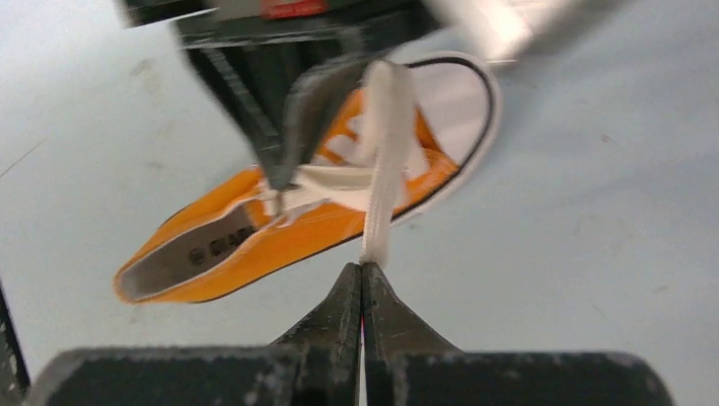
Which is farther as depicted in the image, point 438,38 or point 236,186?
point 438,38

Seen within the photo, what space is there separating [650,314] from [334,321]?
27.8 centimetres

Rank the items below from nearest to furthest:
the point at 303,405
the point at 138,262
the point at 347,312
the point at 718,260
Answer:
the point at 303,405
the point at 347,312
the point at 138,262
the point at 718,260

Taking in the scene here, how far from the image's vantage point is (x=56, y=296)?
1.090ft

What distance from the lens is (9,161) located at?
333 millimetres

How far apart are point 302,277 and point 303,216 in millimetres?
73

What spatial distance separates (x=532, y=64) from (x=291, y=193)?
0.590 ft

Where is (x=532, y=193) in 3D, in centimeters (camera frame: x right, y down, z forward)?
(11.5, -0.6, 28.8)

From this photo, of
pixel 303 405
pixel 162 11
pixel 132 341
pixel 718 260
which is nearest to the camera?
pixel 303 405

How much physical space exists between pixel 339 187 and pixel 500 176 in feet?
0.433

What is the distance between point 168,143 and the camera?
12.50 inches

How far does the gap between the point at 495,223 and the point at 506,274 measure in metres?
0.036

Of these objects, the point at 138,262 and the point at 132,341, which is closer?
the point at 138,262

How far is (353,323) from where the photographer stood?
9.2cm

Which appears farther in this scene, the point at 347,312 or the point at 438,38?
the point at 438,38

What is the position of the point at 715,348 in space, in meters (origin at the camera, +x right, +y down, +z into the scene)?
(0.233, 0.095, 0.277)

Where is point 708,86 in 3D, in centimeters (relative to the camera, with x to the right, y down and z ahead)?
(22.0, -7.4, 27.3)

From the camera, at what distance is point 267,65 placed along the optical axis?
6.50 inches

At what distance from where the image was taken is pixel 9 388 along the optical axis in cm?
33.8

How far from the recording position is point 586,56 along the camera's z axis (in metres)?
0.281

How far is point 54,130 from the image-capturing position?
0.328 metres

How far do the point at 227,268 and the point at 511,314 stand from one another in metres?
0.188

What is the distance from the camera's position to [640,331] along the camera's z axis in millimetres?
282
